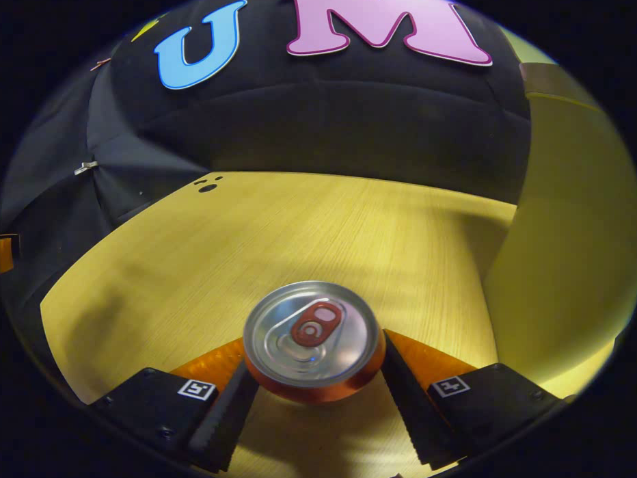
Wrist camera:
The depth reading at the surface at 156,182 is sixty-one centimetres.
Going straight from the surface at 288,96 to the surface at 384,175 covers twenty-nine centimetres.
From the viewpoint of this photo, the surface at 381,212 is thirty-seven centimetres away.
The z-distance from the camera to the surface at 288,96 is thirty-six centimetres.
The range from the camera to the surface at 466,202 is thirty-nine centimetres.
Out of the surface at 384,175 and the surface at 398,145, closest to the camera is the surface at 398,145.
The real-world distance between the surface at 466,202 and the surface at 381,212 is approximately twenty-one centimetres.
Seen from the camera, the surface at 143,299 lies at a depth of twenty-two centimetres.
